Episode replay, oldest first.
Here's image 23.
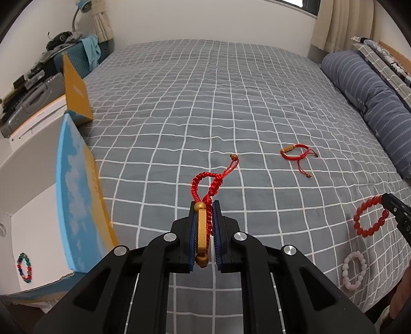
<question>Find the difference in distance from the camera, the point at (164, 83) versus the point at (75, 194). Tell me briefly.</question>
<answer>365 mm, approximately.</answer>
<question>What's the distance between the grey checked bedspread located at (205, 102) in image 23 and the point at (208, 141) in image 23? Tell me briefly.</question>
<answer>I get 158 mm.</answer>
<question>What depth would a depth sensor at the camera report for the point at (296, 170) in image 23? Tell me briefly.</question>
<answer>254 mm, roughly.</answer>
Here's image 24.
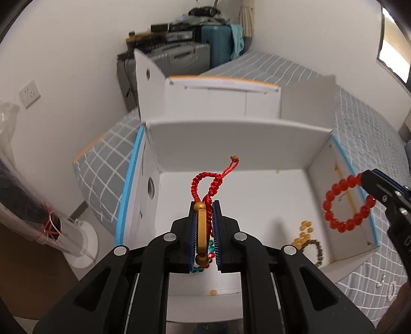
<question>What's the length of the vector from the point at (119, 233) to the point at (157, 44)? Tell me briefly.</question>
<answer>Somewhere around 788 mm.</answer>
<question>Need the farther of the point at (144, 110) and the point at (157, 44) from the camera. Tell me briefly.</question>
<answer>That's the point at (157, 44).</answer>
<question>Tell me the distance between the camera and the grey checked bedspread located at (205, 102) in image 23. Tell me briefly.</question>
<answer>394 mm or so.</answer>
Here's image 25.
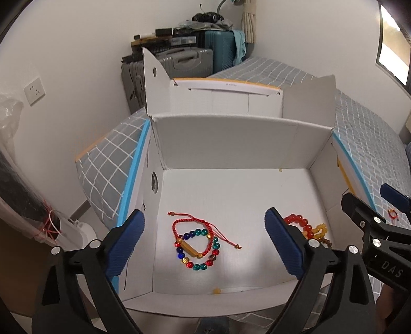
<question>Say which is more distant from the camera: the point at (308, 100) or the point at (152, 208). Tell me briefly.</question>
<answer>The point at (308, 100) is farther.</answer>
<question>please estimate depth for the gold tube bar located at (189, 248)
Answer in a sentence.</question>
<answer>The camera is 203 mm from the gold tube bar located at (189, 248).</answer>
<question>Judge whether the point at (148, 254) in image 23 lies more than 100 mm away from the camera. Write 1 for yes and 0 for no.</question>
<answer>0</answer>
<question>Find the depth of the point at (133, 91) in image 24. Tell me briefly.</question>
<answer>The point at (133, 91) in image 24 sits about 607 mm away.</answer>
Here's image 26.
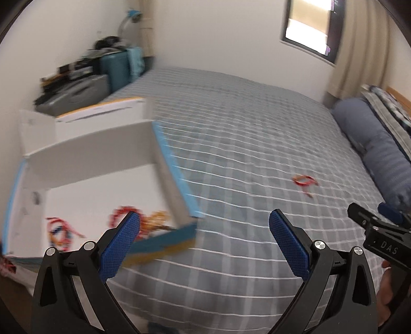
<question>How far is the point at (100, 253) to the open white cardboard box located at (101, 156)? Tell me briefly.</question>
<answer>Around 298 mm.</answer>
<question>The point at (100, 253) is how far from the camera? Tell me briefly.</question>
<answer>It's 60 mm away.</answer>
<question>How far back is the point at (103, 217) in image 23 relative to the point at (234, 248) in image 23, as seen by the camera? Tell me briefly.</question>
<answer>Close to 108 mm.</answer>
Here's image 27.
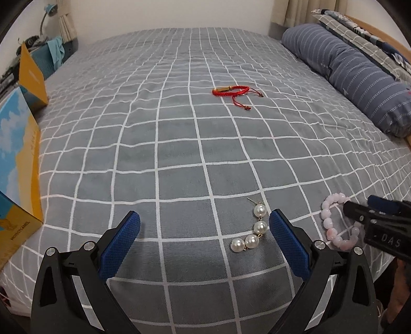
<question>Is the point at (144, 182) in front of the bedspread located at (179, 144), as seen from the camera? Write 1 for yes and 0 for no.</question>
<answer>1</answer>
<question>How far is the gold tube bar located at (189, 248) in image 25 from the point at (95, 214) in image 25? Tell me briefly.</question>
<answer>I get 869 mm.</answer>
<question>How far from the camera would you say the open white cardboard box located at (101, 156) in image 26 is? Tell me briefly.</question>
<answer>294 mm from the camera.</answer>
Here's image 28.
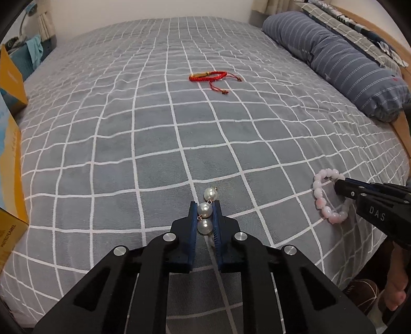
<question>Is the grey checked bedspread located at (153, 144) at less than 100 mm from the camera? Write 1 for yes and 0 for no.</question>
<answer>0</answer>
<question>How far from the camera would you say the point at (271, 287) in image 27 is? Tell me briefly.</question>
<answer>About 91 mm.</answer>
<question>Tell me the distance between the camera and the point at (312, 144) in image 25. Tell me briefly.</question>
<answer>That's 259 mm.</answer>
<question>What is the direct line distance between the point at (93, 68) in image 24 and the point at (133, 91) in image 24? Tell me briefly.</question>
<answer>About 241 mm, straight-line.</answer>
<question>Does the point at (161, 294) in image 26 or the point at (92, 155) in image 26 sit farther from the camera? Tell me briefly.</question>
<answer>My answer is the point at (92, 155) in image 26.</answer>
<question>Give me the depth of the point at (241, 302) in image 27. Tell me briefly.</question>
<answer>About 85 mm from the camera.</answer>
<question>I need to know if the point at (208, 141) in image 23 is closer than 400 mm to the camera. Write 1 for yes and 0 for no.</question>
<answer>1</answer>
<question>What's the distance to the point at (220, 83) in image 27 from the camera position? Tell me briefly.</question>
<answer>That's 292 mm.</answer>
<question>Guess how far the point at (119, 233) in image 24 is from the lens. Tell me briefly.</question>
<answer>It's about 122 mm away.</answer>
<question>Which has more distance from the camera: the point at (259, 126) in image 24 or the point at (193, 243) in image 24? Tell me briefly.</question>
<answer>My answer is the point at (259, 126) in image 24.</answer>
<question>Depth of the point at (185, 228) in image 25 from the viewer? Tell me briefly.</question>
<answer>It's 230 mm away.</answer>
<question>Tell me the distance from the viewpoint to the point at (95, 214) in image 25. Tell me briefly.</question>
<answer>Close to 764 mm.</answer>
